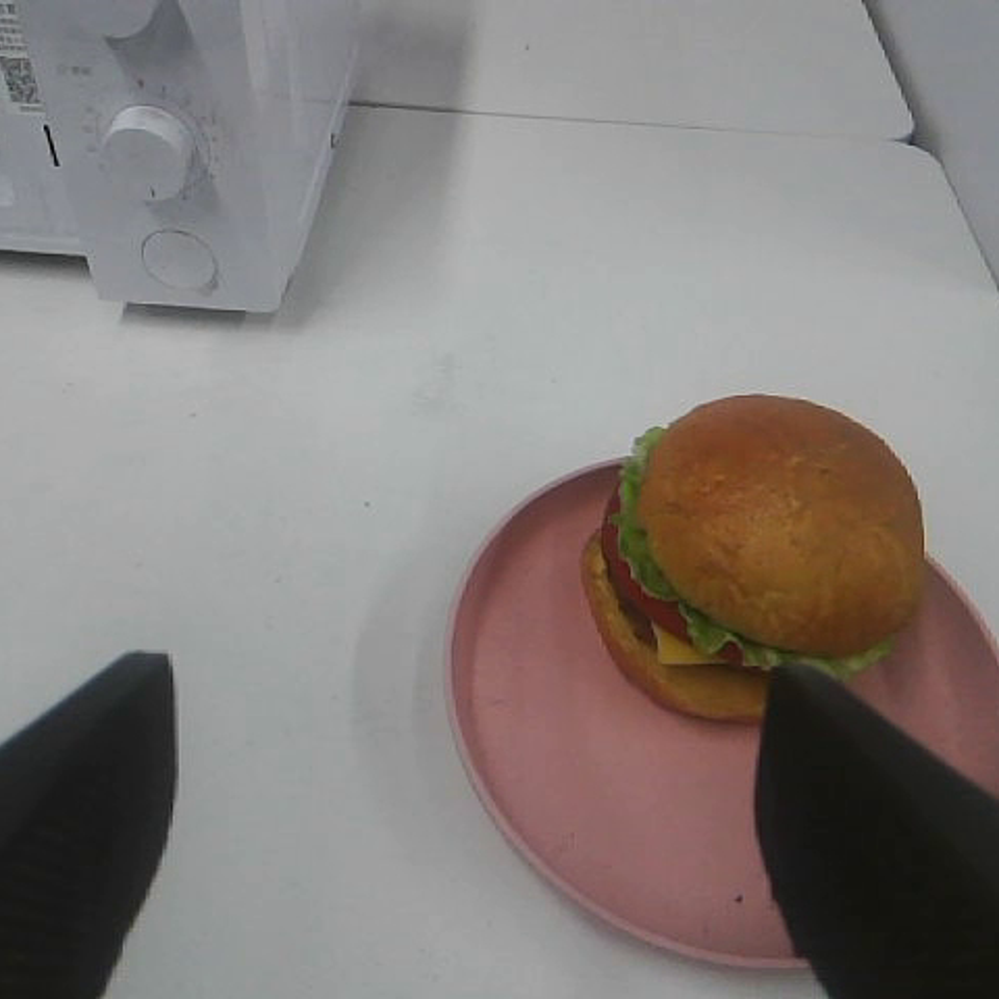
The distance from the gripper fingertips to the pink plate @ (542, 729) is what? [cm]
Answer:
Around 26.8 centimetres to the pink plate @ (542, 729).
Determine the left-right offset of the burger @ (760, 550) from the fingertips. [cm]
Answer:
9.6 centimetres to the right, more or less.
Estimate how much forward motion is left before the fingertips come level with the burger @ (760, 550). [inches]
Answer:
Roughly 7.9 inches.
